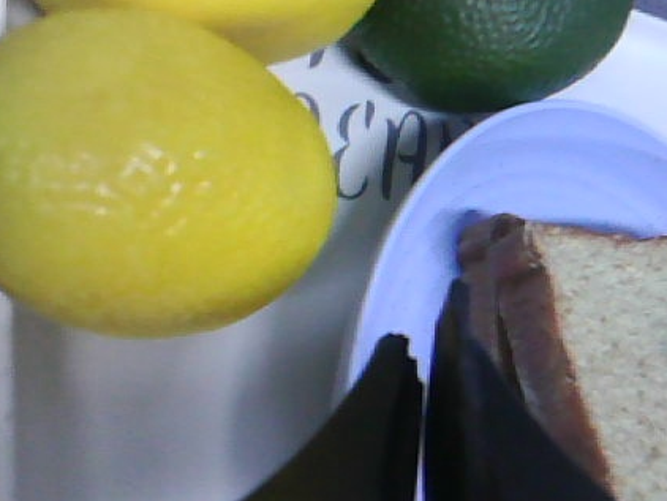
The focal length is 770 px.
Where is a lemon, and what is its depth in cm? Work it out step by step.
Position in the image: (139, 184)
Edge pixels: (136, 10), (136, 335)
Apparent size = 335 - 10 = 325 px
Physical size ≈ 5.9 cm
Depth = focal length * physical size / apparent size = 770 * 5.9 / 325 = 14.0 cm
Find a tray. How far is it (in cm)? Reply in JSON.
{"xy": [128, 441], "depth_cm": 17.1}
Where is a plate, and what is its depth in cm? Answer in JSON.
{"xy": [574, 163], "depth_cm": 26.4}
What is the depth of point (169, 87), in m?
0.133
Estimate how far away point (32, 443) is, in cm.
15.8
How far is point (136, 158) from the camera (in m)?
0.129
